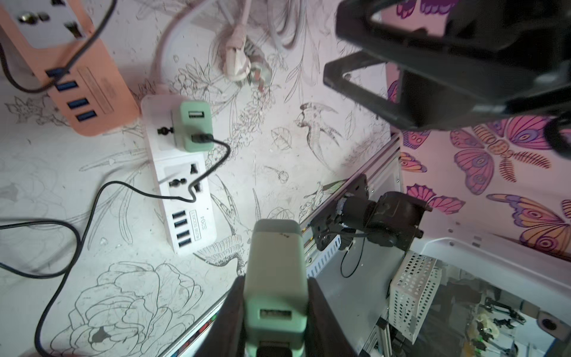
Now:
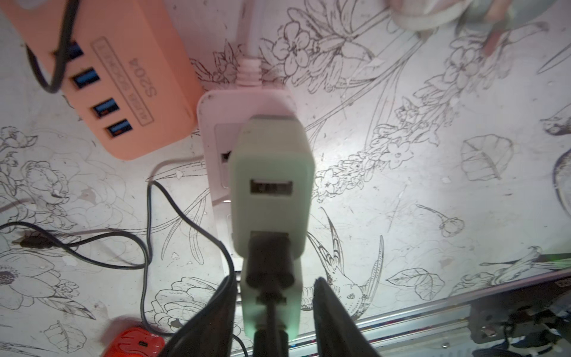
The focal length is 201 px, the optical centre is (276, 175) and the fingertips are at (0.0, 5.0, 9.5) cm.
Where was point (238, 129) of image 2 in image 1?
[169, 112]
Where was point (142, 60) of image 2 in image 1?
[109, 79]
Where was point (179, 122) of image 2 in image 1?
[130, 112]
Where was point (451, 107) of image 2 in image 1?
[261, 115]
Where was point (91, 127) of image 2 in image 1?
[66, 114]
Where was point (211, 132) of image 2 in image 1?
[150, 118]
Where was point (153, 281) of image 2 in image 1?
[74, 282]
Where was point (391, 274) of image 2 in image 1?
[266, 215]
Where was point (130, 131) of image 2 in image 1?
[95, 117]
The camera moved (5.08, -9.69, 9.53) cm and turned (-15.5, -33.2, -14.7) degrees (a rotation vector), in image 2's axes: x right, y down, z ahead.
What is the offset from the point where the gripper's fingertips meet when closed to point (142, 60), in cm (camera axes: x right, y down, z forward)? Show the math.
Match in image 1: (109, 79)
Lens distortion: small
With the camera's turn undone = (109, 79) rotated by (15.5, 33.2, 14.7) degrees = (271, 9)
Shift in x = 271 - 142 = 129 px
Pixels from centre = 271 - 276 = -5 px
Depth = (focal length · move right - pixels from centre · move ahead) / shift = (201 · 5.08 - (-5) · 9.53) / 129 = (1021.08 - (-47.65)) / 129 = 1068.73 / 129 = 8.3 cm
Right of the camera ≈ -5.6 cm
Down from the camera ≈ -4.4 cm
From the fingertips = (right, down, depth) - fingertips = (-5.6, -4.4, 8.3) - (0.0, 5.0, 9.5) = (-5.6, -9.4, -1.2) cm
Between the fingers? no
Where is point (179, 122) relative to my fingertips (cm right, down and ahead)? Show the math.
Match in image 1: (130, 112)
Lens distortion: small
With the camera's turn undone = (130, 112) rotated by (15.5, 33.2, 14.7) degrees = (282, 44)
Shift in x = 282 - 179 = 103 px
Pixels from centre = 282 - 276 = 6 px
Depth = (focal length · move right - pixels from centre · move ahead) / shift = (201 · 5.08 - 6 · 9.53) / 103 = (1021.08 - 57.18) / 103 = 963.9 / 103 = 9.4 cm
Right of the camera ≈ -4.5 cm
Down from the camera ≈ -2.3 cm
From the fingertips = (right, down, depth) - fingertips = (-4.5, -2.3, 9.4) - (0.0, 5.0, 9.5) = (-4.5, -7.3, -0.1) cm
Between the fingers? no
